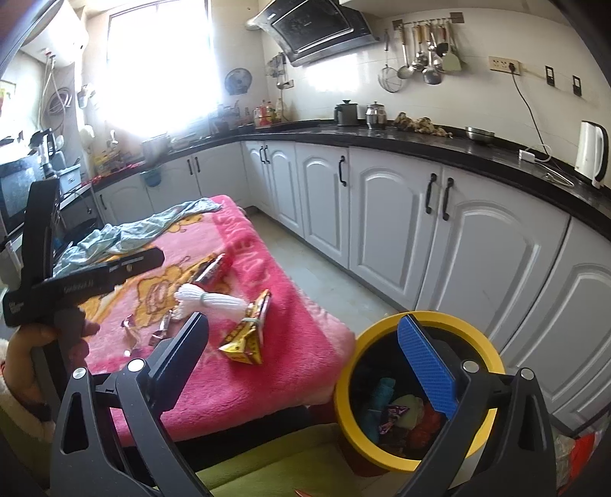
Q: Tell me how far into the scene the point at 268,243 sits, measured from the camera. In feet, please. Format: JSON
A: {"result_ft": 5.4}
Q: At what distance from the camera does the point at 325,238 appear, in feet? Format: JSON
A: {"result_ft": 4.1}
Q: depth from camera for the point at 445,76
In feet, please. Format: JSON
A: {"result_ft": 2.4}
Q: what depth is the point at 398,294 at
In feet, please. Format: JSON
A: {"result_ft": 2.9}
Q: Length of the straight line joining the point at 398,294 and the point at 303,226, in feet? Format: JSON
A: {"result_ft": 2.3}
